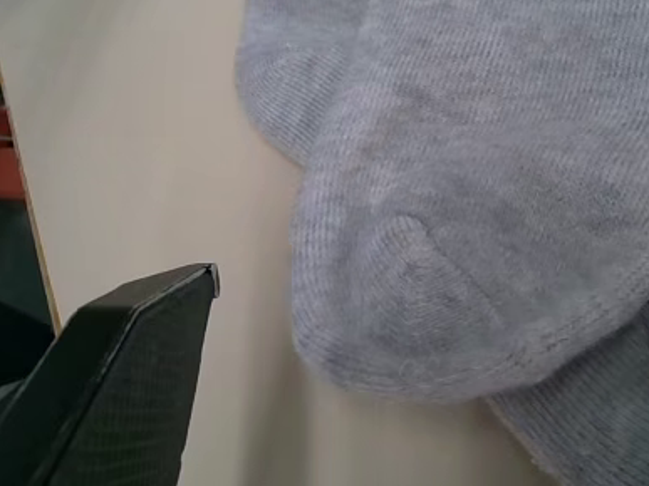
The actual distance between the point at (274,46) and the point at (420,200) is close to seventy-five millimetres.
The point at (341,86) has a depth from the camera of one hundred thirty-four millimetres.
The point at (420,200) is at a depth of one hundred nine millimetres.
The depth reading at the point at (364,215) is one hundred fifteen millimetres.
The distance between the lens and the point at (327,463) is one hundred twenty-eight millimetres.
